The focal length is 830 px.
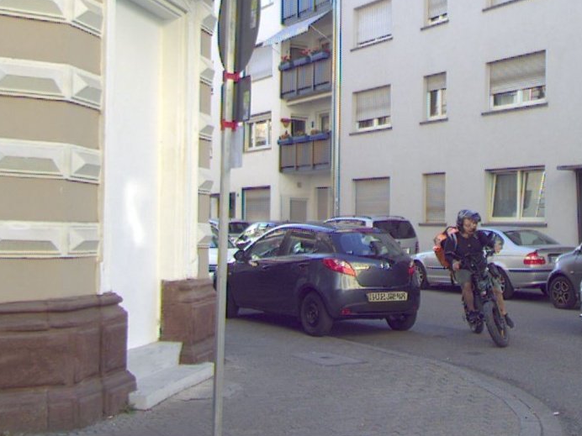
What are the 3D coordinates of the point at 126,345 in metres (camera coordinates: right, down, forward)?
(-1.46, 1.10, 7.57)

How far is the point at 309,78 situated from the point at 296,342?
804 inches

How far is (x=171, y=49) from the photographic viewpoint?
8.03 metres

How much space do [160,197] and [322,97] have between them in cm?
2406

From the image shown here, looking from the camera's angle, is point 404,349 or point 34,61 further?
point 404,349

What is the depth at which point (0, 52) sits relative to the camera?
19.2 ft

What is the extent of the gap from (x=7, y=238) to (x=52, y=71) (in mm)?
1161

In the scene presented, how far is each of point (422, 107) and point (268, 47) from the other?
994cm

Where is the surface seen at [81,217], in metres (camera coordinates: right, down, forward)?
(-1.57, -0.01, 6.38)

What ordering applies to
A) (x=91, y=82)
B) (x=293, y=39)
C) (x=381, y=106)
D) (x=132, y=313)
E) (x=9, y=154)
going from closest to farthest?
(x=9, y=154), (x=91, y=82), (x=132, y=313), (x=381, y=106), (x=293, y=39)

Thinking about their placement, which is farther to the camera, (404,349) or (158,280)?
(404,349)

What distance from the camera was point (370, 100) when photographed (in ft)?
88.0

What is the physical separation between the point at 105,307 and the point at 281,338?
12.6 ft

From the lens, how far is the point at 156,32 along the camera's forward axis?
317 inches

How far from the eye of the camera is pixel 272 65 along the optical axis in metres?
32.2

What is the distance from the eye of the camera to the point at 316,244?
1097 centimetres

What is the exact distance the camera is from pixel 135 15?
302 inches

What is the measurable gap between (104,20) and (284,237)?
5353 mm

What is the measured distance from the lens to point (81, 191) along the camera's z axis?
637 cm

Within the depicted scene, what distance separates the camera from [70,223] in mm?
6188

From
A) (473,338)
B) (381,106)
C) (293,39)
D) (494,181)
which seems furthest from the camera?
(293,39)

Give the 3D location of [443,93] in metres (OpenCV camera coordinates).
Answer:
(4.38, -3.40, 23.33)

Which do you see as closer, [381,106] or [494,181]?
[494,181]
